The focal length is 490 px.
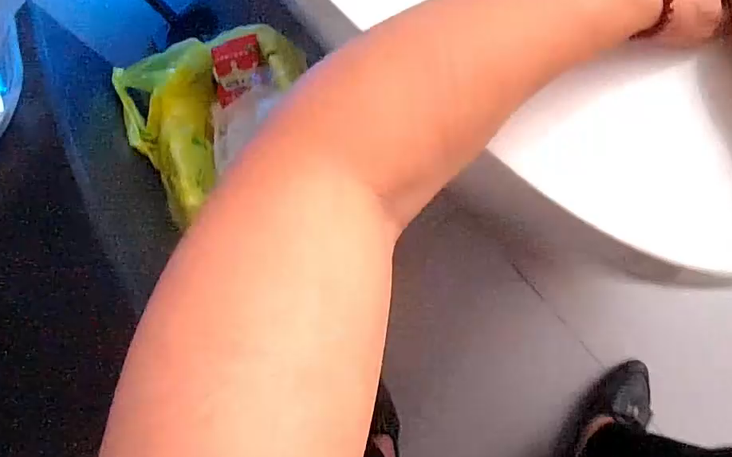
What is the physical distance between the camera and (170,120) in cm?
50.9

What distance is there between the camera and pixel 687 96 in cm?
24.8

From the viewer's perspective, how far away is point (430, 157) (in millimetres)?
186

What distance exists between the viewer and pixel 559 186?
0.256 meters

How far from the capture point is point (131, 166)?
1.760 feet

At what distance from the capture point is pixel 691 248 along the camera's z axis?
0.240 metres

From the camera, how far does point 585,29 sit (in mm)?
203
